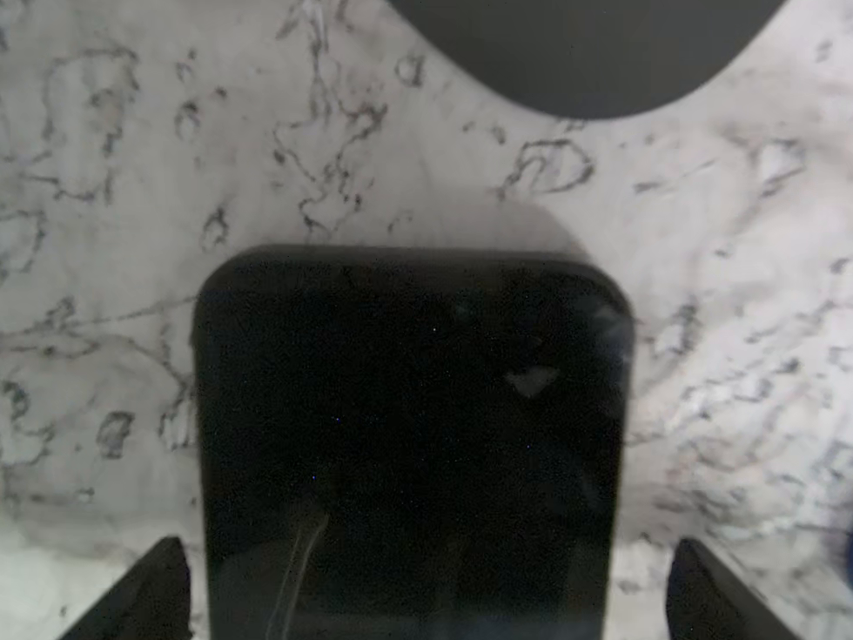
<question>Gripper-frame vertical error to the black phone at pixel (414,387)?
(A) down by 2.5 cm
(B) up by 2.5 cm</question>
<answer>B</answer>
<question>How much further along its pointing direction must the tool tip go to reach the level of the black phone at pixel (414,387)?</question>
<answer>1.2 cm</answer>
